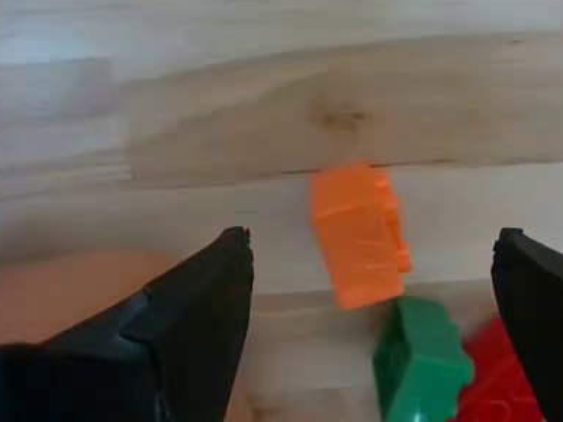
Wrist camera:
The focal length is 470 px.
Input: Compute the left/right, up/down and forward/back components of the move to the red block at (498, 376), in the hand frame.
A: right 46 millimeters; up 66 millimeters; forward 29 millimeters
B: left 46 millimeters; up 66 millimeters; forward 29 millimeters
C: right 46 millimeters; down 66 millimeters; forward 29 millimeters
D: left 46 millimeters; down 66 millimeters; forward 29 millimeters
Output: C: right 46 millimeters; down 66 millimeters; forward 29 millimeters
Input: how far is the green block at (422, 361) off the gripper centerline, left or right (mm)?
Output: Right 18 millimeters.
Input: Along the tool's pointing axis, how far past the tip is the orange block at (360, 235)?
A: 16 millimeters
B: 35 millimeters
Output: A: 16 millimeters
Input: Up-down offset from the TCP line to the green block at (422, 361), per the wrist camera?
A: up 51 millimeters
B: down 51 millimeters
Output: B: down 51 millimeters
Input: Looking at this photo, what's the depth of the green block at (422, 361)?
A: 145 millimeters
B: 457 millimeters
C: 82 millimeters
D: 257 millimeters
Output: A: 145 millimeters
